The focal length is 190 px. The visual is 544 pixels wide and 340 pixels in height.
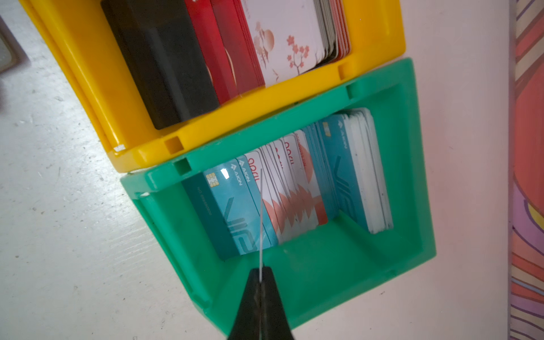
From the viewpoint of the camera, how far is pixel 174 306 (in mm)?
196

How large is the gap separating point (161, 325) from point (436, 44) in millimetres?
380

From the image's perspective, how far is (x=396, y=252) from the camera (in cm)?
13.4

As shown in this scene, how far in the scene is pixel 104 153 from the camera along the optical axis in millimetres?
158

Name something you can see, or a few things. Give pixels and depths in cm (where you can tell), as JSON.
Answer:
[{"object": "card", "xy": [241, 207], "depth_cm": 16.9}, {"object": "green bin", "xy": [323, 282]}]

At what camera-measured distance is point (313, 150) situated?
0.536 feet

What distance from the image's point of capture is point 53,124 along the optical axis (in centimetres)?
14.8

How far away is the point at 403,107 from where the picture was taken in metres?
0.106

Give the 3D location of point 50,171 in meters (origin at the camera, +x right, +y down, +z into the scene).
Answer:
(-0.173, 0.001, 0.154)

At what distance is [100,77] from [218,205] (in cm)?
11.4

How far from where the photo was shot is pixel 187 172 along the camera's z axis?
93 mm

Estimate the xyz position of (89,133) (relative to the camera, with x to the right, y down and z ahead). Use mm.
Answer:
(-140, -27, 153)

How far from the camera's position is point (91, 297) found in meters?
0.181

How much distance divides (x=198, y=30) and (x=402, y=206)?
0.190 meters

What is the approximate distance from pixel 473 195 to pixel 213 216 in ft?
0.988

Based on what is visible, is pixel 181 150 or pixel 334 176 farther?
pixel 334 176

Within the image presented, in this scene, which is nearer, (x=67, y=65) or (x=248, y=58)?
(x=67, y=65)

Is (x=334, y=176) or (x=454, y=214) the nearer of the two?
(x=334, y=176)
